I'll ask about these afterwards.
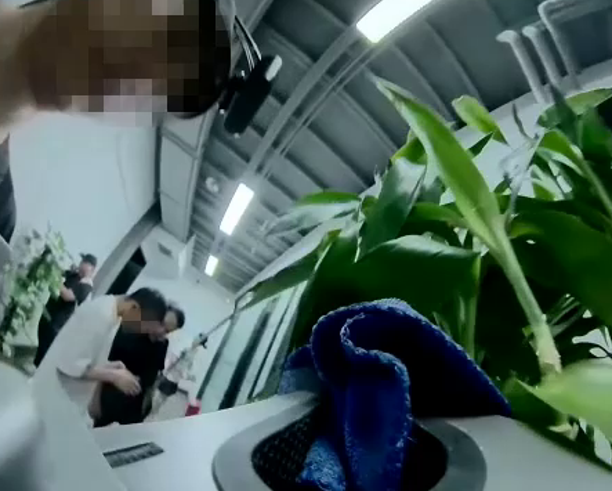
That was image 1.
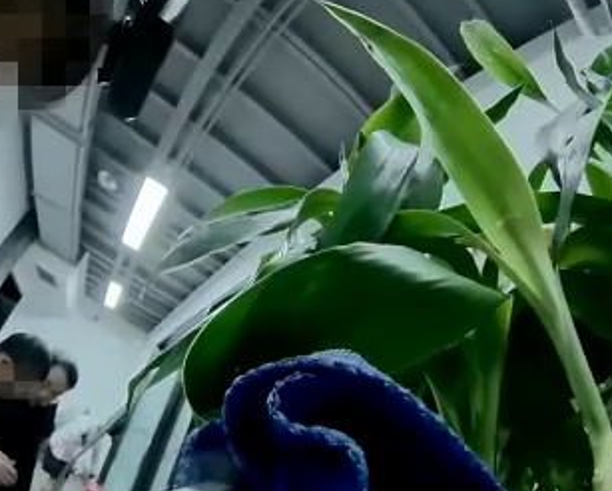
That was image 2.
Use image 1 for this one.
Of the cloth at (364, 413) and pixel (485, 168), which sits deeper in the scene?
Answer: Pixel (485, 168).
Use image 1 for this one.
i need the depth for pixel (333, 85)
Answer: 1.80 metres.
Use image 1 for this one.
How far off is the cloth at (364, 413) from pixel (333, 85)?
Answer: 2.38 metres.
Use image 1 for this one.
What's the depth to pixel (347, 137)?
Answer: 2.18 metres.
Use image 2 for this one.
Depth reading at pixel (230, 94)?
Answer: 2.30 metres.
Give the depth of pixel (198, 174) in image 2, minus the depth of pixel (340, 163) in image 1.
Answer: 0.52 metres.
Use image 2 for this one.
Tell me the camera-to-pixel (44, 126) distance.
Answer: 2.31 metres.
